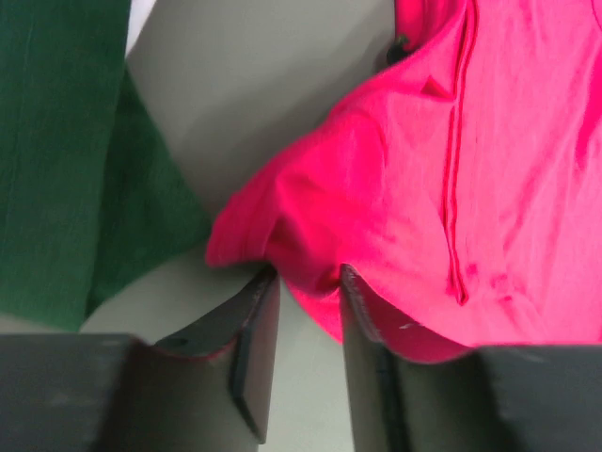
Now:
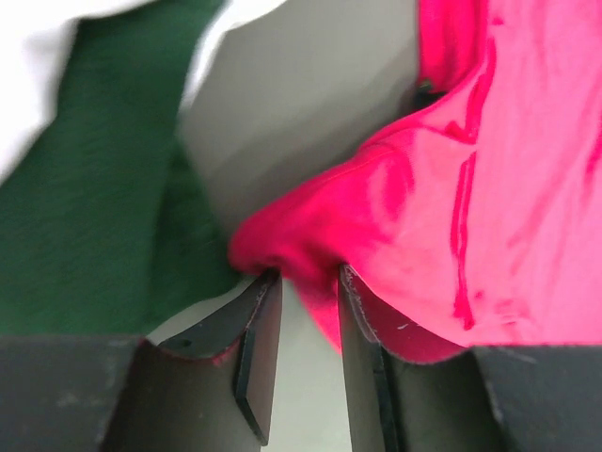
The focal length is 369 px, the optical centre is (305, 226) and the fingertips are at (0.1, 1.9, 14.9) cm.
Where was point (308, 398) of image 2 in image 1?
[303, 386]
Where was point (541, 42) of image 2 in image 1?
[527, 5]
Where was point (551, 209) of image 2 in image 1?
[544, 183]
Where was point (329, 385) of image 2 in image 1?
[326, 374]
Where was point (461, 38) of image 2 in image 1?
out of view
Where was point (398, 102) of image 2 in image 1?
[374, 62]
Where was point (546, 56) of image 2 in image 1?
[533, 20]
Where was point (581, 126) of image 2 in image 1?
[571, 97]
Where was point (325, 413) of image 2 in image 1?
[322, 402]
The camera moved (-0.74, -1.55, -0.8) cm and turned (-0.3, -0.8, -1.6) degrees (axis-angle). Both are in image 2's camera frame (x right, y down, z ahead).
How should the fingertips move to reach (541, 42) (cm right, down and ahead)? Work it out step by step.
Match in image 1: (527, 5)
Lens distortion: small
Corrected for the turn = (527, 5) rotated by (0.3, 0.8, 1.6) degrees = (541, 7)
Disparity in y = 7 - 42 = -35 px
Pixels from centre = 7 - 226 = -219 px
Depth = (focal length × move down - pixels from centre × move ahead) / disparity = (369 × (-1.55) - (-219) × (-0.8)) / (-35) = (-571.95 - 175.2) / (-35) = -747.15 / (-35) = 21.3 cm
Right of the camera ≈ 13.8 cm
Down from the camera ≈ -10.8 cm
Offset = (right, down, depth) - fingertips = (13.8, -10.8, 21.3) - (0.1, 1.9, 14.9) = (13.7, -12.7, 6.4) cm
Would closing now pinch that exact spot? no
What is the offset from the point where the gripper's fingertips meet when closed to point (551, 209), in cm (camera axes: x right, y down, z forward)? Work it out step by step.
Match in image 1: (544, 183)
Lens distortion: small
Corrected for the turn = (544, 183) rotated by (0.3, 0.8, 1.6) degrees = (553, 187)
Disparity in y = 187 - 209 = -22 px
Pixels from centre = 187 - 226 = -39 px
Depth = (focal length × move down - pixels from centre × move ahead) / disparity = (369 × (-1.55) - (-39) × (-0.8)) / (-22) = (-571.95 - 31.2) / (-22) = -603.15 / (-22) = 27.4 cm
Right of the camera ≈ 18.5 cm
Down from the camera ≈ -1.3 cm
Offset = (right, down, depth) - fingertips = (18.5, -1.3, 27.4) - (0.1, 1.9, 14.9) = (18.4, -3.2, 12.5) cm
Would closing now pinch that exact spot? no
